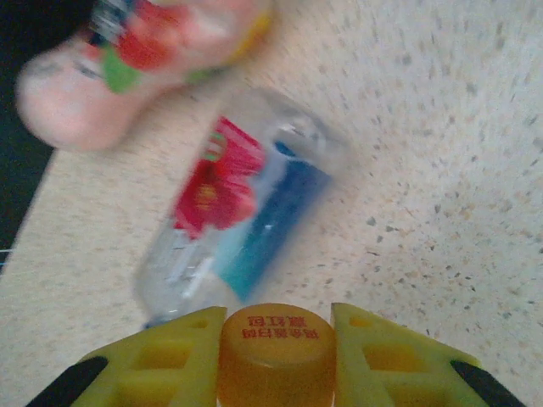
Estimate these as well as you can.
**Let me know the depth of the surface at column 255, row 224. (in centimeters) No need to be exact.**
14 cm.

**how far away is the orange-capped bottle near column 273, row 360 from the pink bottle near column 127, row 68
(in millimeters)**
163 mm.

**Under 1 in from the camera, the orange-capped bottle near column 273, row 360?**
Nope.

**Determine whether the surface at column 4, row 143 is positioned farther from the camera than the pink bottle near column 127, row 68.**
Yep.

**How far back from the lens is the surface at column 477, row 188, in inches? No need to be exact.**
5 in.

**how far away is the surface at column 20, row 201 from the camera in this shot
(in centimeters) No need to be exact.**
31 cm.

